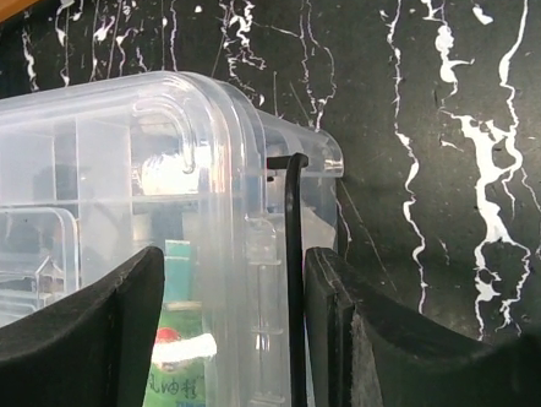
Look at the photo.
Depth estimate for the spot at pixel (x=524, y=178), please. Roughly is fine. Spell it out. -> twenty-two centimetres
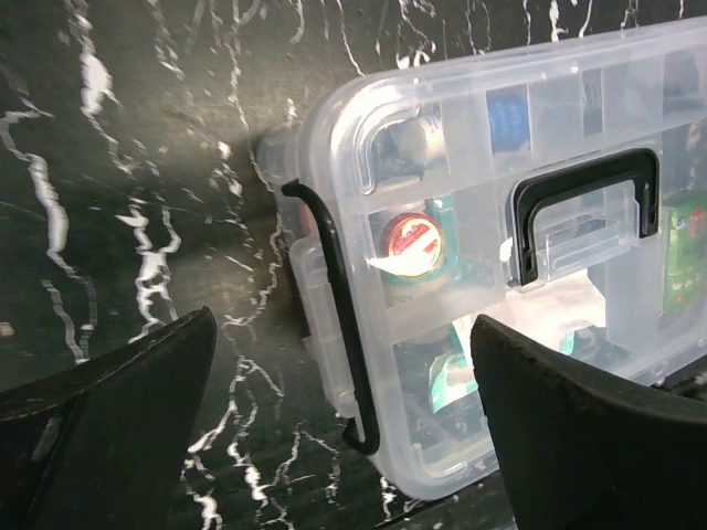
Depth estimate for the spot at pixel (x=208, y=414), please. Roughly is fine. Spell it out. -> twenty-seven centimetres
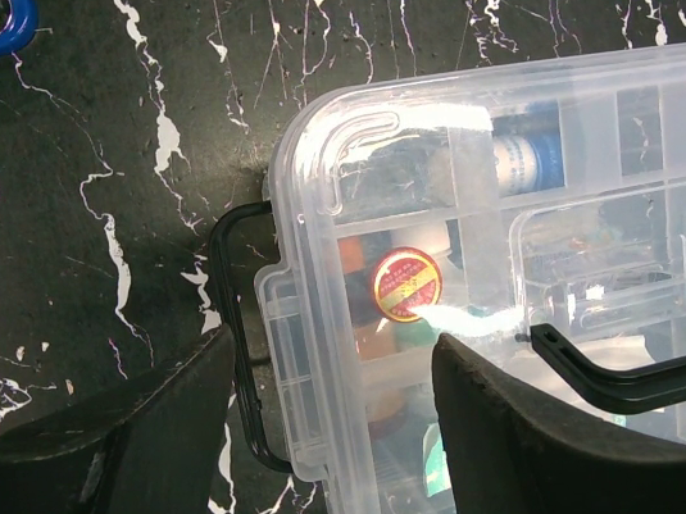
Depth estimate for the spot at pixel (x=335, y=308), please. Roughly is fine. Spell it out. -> fourteen centimetres
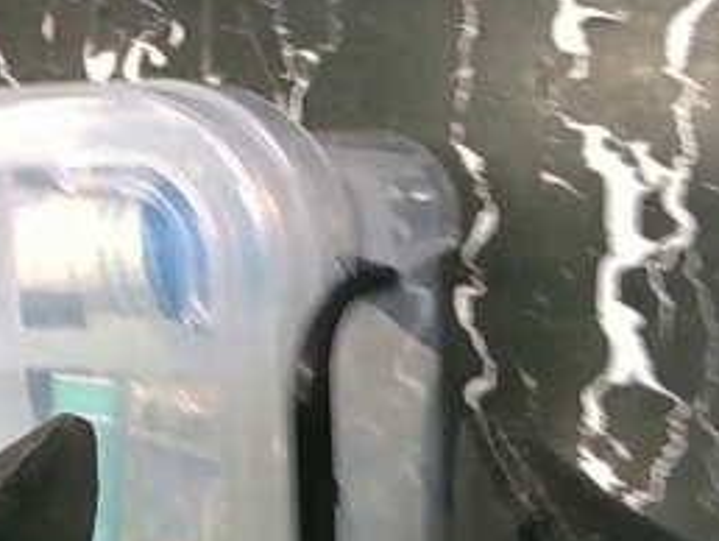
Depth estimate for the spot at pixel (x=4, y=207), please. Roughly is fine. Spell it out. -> seventeen centimetres
